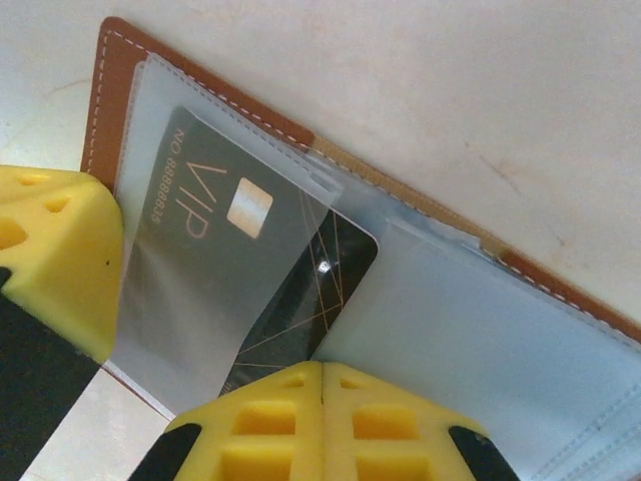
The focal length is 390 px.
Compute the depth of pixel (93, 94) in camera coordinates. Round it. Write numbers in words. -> Ten centimetres
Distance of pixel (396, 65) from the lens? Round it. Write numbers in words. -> Seven centimetres
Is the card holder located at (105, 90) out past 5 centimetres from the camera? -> Yes
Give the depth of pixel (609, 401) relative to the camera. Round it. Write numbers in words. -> Seven centimetres
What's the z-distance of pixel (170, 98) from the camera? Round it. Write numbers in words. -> Nine centimetres
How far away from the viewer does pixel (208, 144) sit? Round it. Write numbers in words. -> Nine centimetres
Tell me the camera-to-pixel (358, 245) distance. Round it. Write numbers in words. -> Eight centimetres
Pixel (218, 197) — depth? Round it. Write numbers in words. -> Nine centimetres
